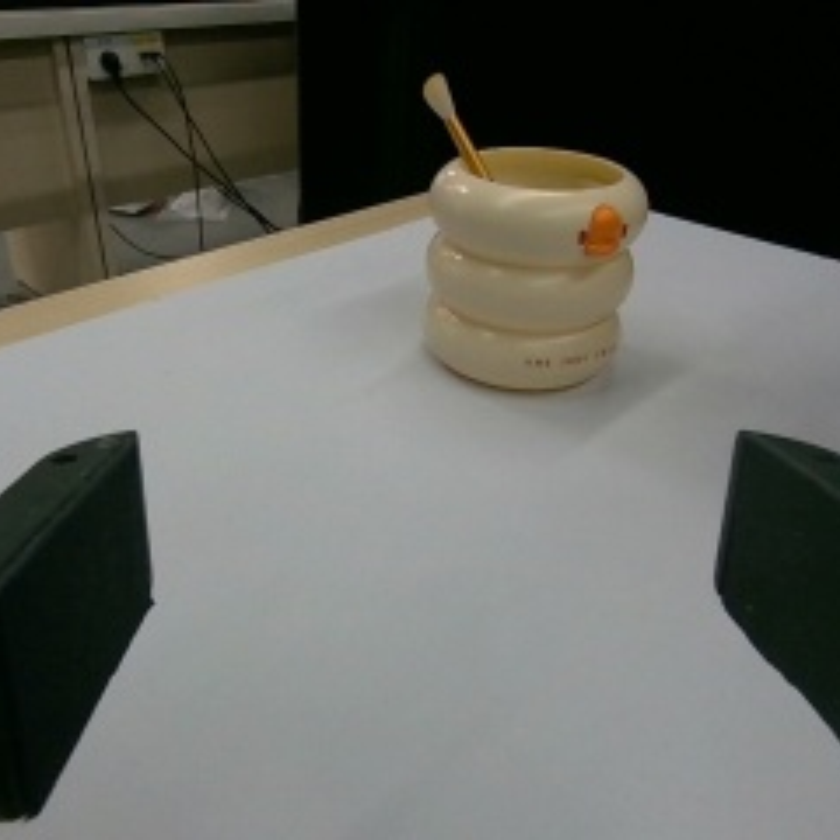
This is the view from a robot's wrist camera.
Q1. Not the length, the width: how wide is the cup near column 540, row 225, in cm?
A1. Just about 9.6 centimetres.

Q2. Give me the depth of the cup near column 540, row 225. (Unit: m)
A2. That's 0.328 metres.

